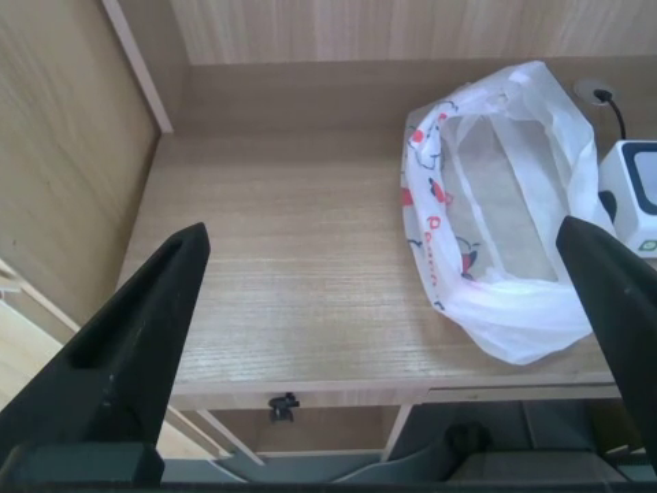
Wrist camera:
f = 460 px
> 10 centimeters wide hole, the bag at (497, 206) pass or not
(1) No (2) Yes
1
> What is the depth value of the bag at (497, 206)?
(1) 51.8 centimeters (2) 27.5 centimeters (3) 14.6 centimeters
1
